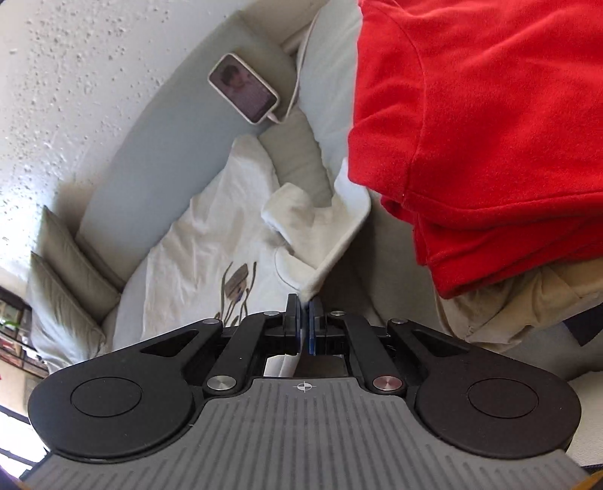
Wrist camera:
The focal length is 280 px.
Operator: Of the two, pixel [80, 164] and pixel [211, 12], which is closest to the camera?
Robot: pixel [211, 12]
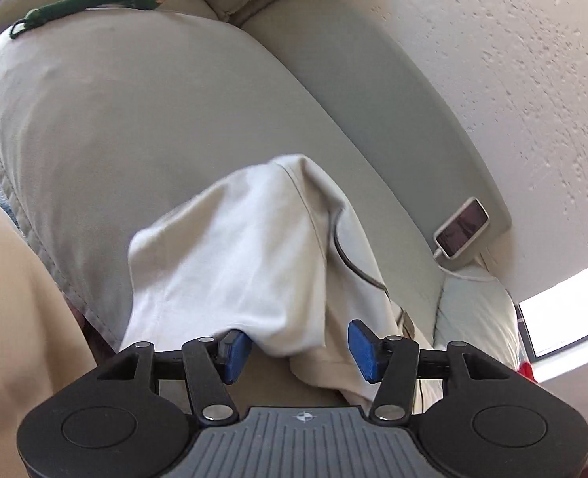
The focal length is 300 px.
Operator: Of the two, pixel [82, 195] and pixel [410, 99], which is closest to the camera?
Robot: pixel [82, 195]
